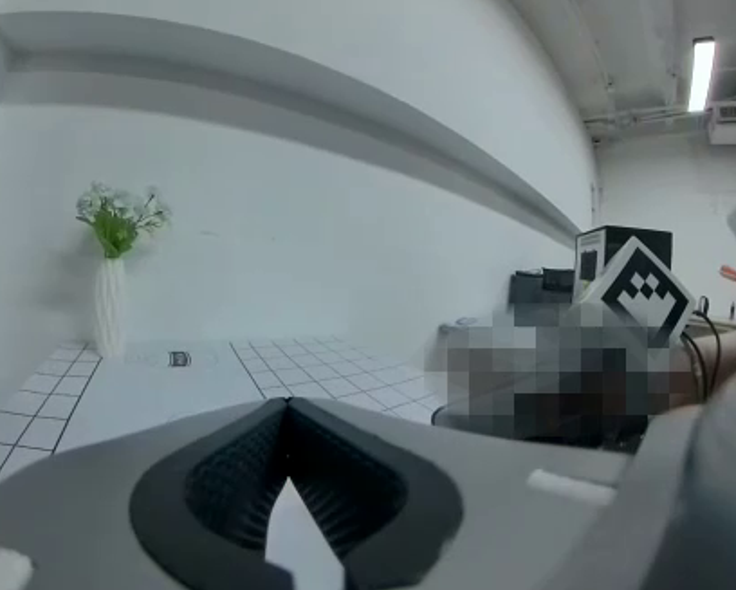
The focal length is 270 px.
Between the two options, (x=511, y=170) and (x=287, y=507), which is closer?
(x=287, y=507)

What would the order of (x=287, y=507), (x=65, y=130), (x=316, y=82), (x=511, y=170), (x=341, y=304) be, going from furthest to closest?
1. (x=511, y=170)
2. (x=341, y=304)
3. (x=316, y=82)
4. (x=65, y=130)
5. (x=287, y=507)

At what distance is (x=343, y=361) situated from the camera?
660 millimetres

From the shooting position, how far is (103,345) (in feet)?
1.222

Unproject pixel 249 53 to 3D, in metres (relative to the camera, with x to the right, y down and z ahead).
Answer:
(-0.239, -0.564, 0.449)

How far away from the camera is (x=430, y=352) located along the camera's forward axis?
1.230 m

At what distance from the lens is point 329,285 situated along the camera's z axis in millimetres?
819

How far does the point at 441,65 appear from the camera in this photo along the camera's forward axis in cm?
82.3

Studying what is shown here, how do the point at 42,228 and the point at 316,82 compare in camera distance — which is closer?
the point at 42,228

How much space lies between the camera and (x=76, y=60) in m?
0.252

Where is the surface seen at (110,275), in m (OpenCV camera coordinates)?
(-0.474, -0.029, 0.363)

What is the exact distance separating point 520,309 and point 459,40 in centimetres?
145.3

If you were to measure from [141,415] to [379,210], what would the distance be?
853 mm

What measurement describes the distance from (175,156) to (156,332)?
0.434m

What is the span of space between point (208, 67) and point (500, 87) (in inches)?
53.78

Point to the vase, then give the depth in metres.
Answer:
(107,311), 0.365 metres

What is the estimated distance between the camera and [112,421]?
24.6cm

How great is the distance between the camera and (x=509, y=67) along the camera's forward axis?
1265 millimetres
